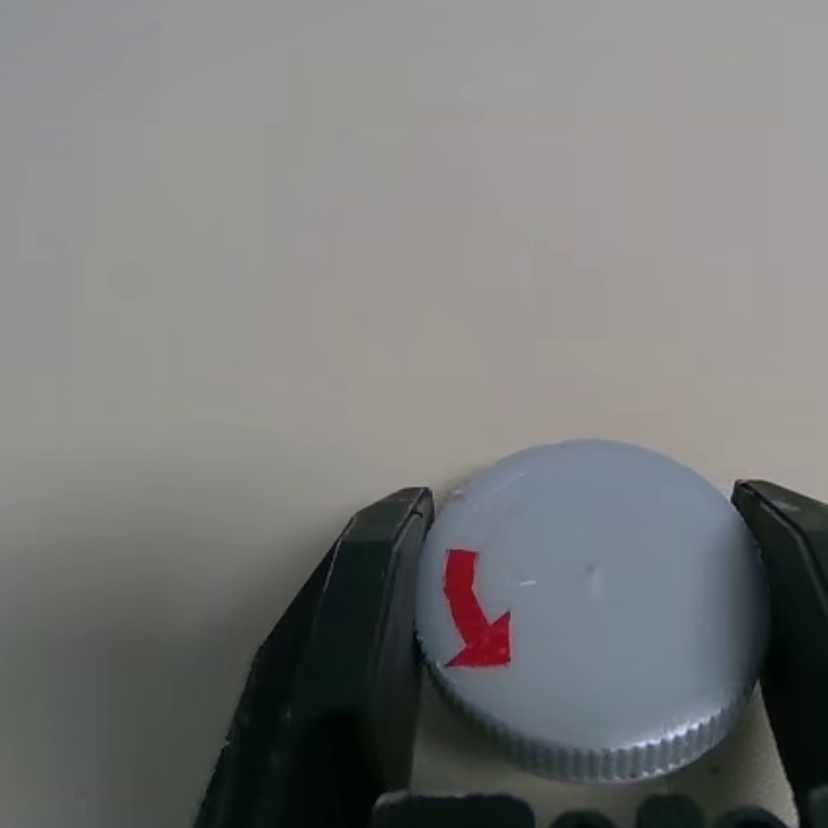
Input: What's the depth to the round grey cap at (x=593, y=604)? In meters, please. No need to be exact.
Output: 0.10 m.
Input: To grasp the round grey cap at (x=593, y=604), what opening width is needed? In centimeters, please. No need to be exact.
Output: 5 cm.
